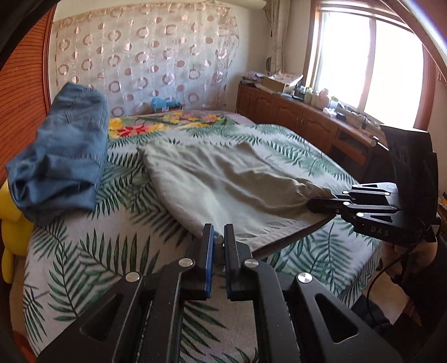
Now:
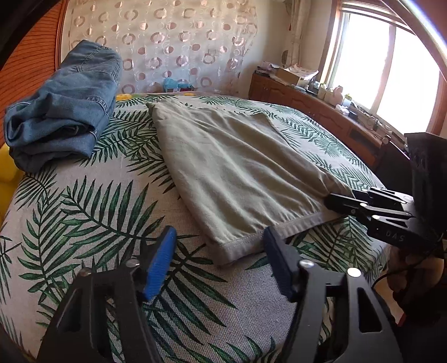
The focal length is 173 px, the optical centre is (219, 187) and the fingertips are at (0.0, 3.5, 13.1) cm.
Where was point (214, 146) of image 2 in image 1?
[203, 189]
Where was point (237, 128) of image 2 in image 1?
[222, 166]
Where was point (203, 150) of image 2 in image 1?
[194, 194]
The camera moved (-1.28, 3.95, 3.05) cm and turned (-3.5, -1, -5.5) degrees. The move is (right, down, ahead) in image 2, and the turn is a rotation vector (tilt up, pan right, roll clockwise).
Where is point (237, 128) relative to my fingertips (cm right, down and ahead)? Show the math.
Match in image 1: (222, 166)
Lens distortion: too large to triangulate
Depth ~ 24.5 cm
Right of the camera ~ 2.7 cm
Down from the camera ~ -8.8 cm
Offset = (right, down, depth) - fingertips = (2.7, -8.8, 24.5) - (0.0, 3.5, 13.1) = (2.7, -12.3, 11.4) cm
Between the fingers? no
